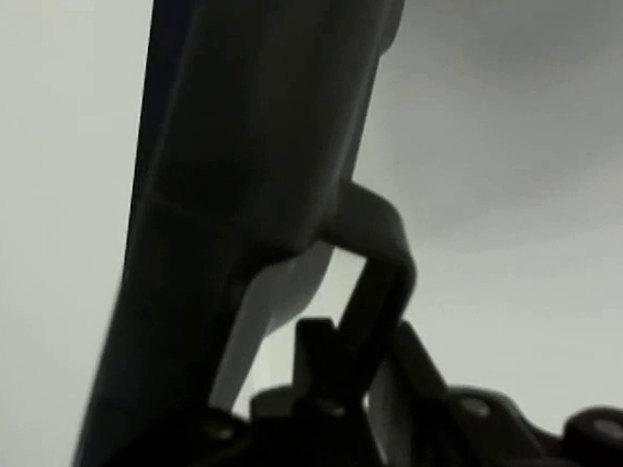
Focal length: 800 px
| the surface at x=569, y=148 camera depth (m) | 0.51 |
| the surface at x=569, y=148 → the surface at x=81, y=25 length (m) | 0.78 |
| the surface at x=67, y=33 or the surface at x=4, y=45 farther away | surface at x=4, y=45 |
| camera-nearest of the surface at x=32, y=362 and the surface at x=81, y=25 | surface at x=81, y=25 |
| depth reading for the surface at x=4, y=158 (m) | 1.40 |
